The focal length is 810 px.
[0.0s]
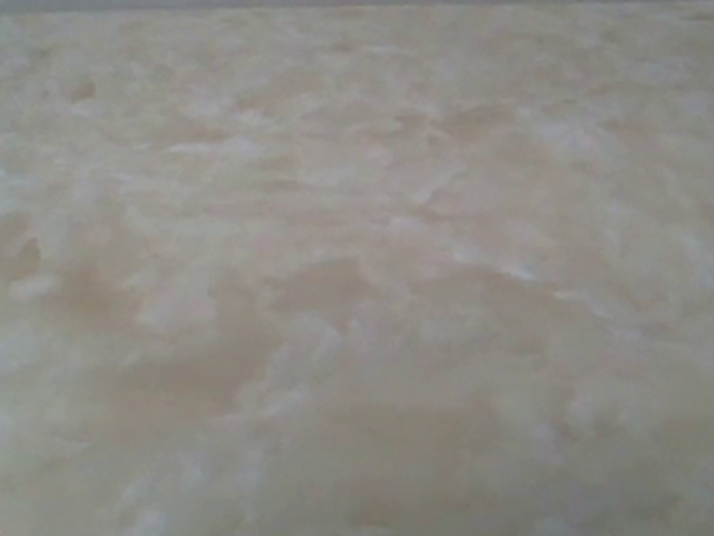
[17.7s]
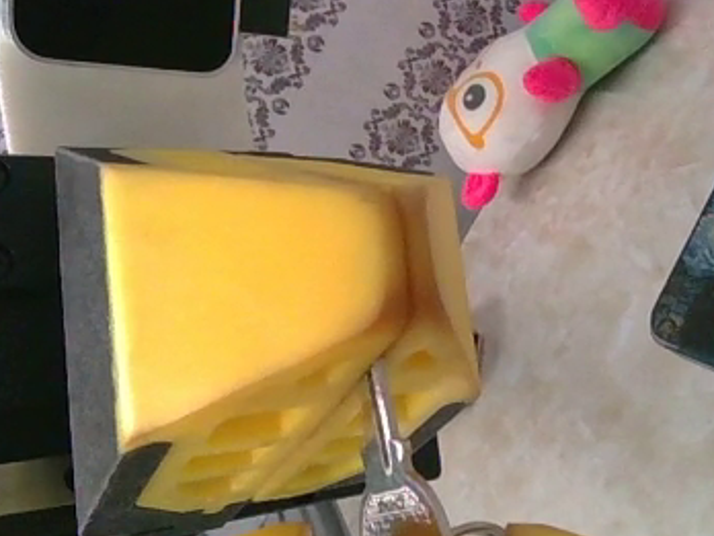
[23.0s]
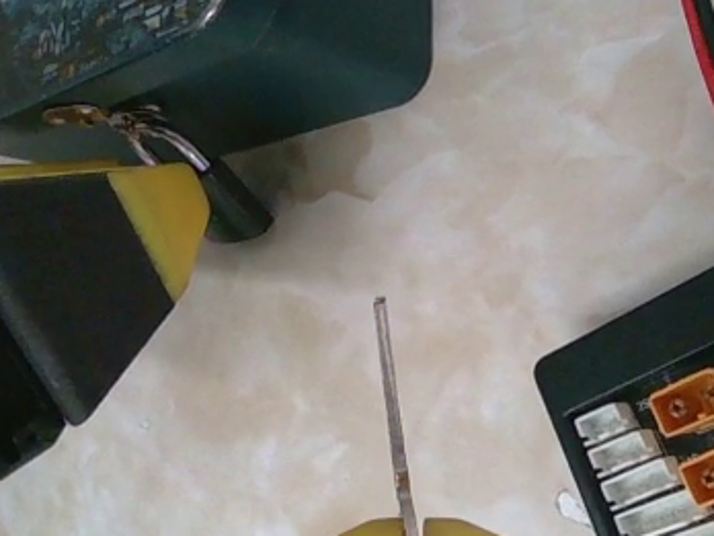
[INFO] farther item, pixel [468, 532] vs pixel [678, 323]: pixel [678, 323]
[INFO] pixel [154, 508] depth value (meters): 0.301
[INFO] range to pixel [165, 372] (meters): 0.307
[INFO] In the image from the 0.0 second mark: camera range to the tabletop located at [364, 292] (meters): 0.291
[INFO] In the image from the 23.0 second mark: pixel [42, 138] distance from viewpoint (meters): 0.262
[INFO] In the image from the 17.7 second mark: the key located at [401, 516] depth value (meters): 0.100
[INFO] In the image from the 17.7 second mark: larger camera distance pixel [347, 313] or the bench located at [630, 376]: bench located at [630, 376]
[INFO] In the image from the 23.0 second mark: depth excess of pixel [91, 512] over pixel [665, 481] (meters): 0.175
